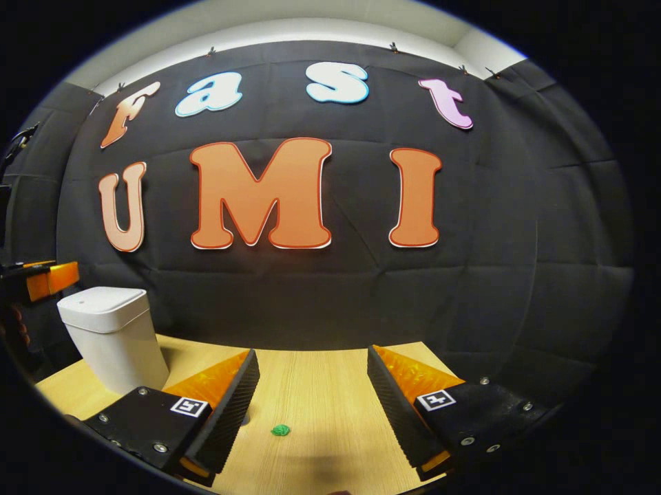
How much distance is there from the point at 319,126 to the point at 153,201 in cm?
50.4

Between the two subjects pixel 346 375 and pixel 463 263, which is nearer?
pixel 346 375

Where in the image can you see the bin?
(111, 337)

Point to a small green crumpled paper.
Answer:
(279, 430)

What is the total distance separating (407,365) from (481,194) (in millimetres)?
699

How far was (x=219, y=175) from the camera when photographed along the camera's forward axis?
46.1 cm

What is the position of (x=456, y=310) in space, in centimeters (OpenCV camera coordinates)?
(42.3, 22.9, 62.5)

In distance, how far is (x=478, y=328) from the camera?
2.061ft

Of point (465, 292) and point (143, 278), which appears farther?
point (465, 292)

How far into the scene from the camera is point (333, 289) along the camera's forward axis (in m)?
0.565

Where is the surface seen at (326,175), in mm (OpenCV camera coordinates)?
(-7, -194, 503)

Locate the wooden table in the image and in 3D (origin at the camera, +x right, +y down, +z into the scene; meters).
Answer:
(331, 385), at (0.013, 0.382, 0.446)

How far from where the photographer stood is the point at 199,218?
476 millimetres

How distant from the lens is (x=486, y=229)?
58.9 centimetres

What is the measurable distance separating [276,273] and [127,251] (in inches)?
19.30

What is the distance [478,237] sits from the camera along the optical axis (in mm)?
589

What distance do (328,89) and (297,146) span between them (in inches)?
10.00

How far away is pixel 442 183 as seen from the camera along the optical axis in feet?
1.808

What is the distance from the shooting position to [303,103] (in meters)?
0.476
